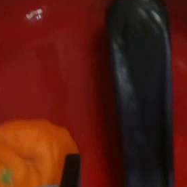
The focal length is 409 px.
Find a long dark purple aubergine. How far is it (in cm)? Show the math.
Location: (140, 99)
Edge pixels: (118, 112), (172, 107)
Span in the image = sqrt((172 - 118)**2 + (112 - 107)**2) = 54 px
Real span ~ 3.3 cm
Distance from the camera = focal length * real span / span in the image = 409 * 3.3 / 54 = 25.0 cm
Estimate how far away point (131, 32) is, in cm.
25.3
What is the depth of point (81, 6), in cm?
28.3
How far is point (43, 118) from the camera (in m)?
0.279
